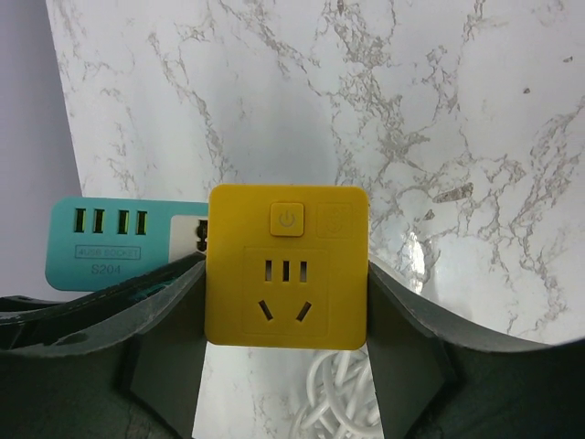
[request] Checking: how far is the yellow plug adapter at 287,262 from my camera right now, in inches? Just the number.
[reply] 5.0
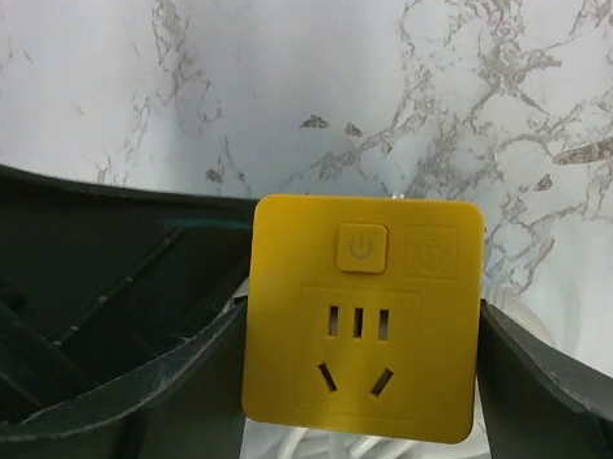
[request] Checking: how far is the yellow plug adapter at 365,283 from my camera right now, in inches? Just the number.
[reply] 4.9
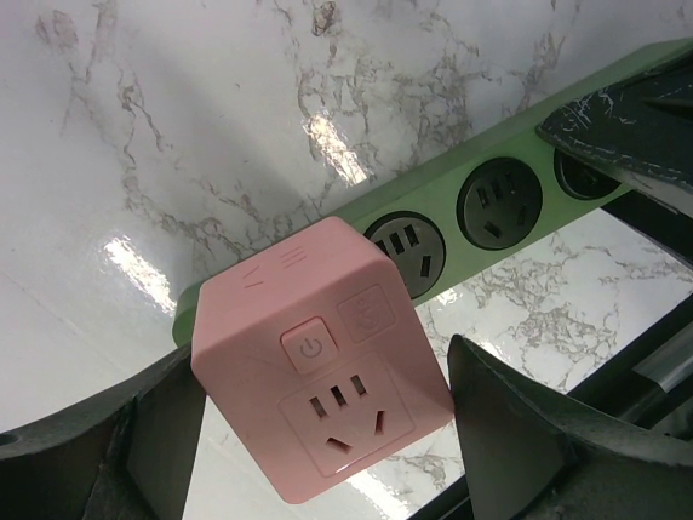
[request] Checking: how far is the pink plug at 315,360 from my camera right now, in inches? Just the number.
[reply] 5.1
